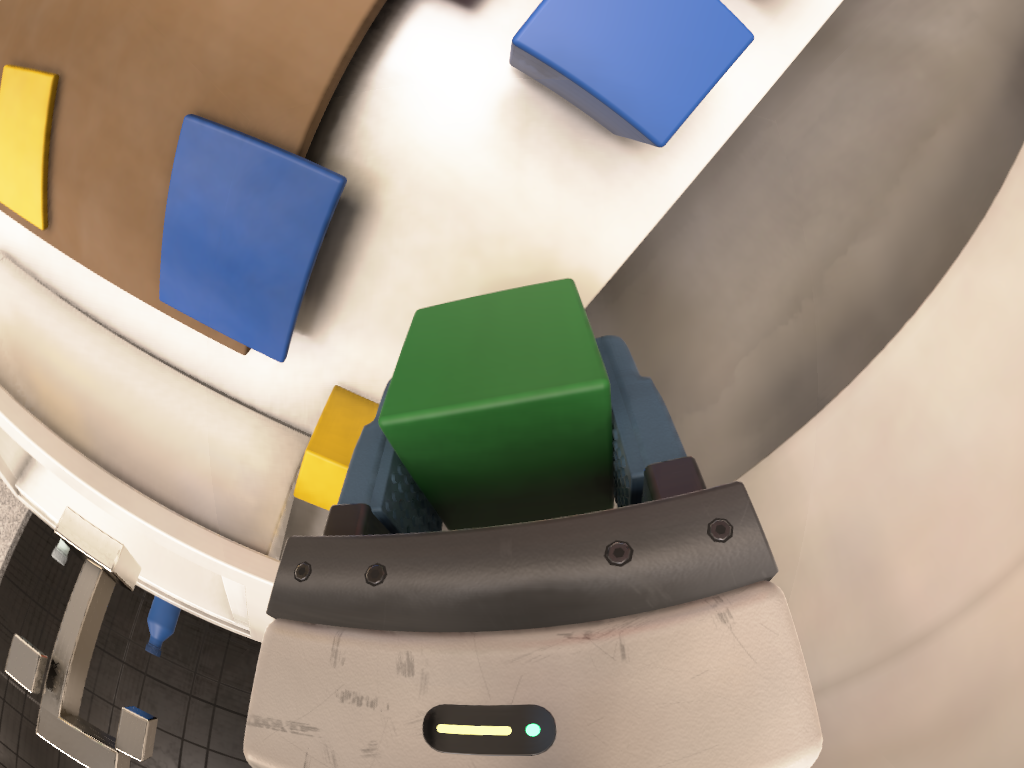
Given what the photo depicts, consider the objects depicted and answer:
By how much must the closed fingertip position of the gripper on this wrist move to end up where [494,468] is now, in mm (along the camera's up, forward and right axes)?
(-17, -33, -5)

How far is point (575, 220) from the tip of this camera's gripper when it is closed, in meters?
0.09

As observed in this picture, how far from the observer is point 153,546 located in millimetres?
282

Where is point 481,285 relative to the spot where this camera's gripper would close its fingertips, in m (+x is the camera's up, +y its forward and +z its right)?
(0.053, 0.054, -0.015)

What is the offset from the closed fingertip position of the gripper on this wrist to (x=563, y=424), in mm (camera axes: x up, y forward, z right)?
(-4, -43, 12)

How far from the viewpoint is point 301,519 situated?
0.33 meters

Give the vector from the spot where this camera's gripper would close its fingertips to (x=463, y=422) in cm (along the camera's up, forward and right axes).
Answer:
(-0.4, -4.4, -1.1)

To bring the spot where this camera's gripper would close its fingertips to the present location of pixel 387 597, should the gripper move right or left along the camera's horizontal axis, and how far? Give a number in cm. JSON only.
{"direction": "left", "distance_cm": 2.2}

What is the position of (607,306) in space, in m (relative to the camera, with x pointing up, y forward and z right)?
(0.132, 0.643, 0.163)

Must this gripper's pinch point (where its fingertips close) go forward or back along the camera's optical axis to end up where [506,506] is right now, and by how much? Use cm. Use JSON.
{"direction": "back", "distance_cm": 2.1}

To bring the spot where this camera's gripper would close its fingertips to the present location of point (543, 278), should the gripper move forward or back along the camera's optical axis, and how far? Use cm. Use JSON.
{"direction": "forward", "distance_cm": 5.2}

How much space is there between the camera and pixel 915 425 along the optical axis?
99 millimetres

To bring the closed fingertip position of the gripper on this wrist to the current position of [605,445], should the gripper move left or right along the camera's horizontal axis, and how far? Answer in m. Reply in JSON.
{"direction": "right", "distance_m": 0.023}

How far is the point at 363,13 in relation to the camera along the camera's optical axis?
0.08 metres

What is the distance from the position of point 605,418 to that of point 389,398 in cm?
5.2

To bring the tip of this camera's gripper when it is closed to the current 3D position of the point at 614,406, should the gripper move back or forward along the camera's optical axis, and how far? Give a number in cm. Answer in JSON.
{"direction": "back", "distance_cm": 3.9}

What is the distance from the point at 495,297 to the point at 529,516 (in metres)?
0.07

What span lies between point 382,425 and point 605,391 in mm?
52

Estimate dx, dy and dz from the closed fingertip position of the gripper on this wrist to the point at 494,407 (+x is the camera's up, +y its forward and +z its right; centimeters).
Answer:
(0.0, -4.6, -0.4)

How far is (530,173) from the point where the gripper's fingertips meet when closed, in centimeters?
9.7
